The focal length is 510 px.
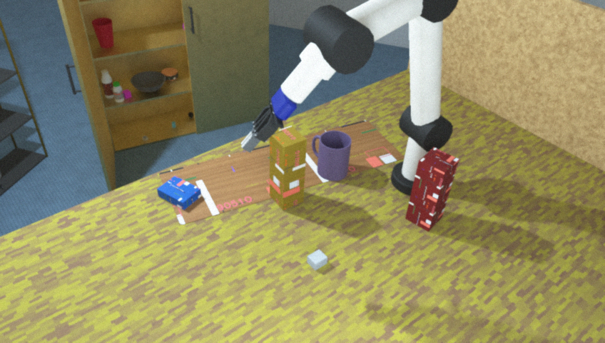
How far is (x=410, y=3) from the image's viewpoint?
101.6cm

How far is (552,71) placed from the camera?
1565 millimetres

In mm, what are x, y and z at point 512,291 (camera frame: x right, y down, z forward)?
(487, 279, 1192)

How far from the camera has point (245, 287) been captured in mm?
1171

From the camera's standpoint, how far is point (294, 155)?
1270mm

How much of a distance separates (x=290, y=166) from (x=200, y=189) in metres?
0.271

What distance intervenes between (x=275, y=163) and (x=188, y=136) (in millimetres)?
1546

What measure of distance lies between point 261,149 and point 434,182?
1.837ft

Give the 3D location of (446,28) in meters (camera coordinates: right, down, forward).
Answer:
(0.506, -0.501, 1.811)

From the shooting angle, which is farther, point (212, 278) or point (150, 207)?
point (150, 207)

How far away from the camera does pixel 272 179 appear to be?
1.359 metres

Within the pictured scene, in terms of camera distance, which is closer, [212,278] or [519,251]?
[212,278]

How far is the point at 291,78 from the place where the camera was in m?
0.998

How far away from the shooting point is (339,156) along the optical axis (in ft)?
4.641

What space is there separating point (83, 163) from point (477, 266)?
1.999m

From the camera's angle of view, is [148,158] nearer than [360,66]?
No

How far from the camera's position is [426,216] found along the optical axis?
4.295 ft
